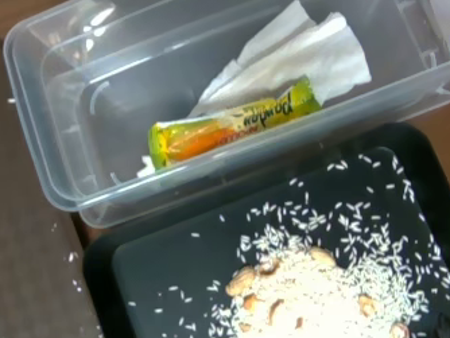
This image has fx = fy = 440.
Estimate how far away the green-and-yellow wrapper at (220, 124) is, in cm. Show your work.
Physical span ~ 13.2 cm
Edge pixels: (149, 148), (313, 94)
Span in pixels = sqrt((313 - 149)**2 + (148 - 94)**2) = 173 px
Distance = focal length * physical span / span in pixels = 440 * 13.2 / 173 = 33.6 cm
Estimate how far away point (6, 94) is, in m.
0.39
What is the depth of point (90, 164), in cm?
37.2
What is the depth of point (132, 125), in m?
0.37
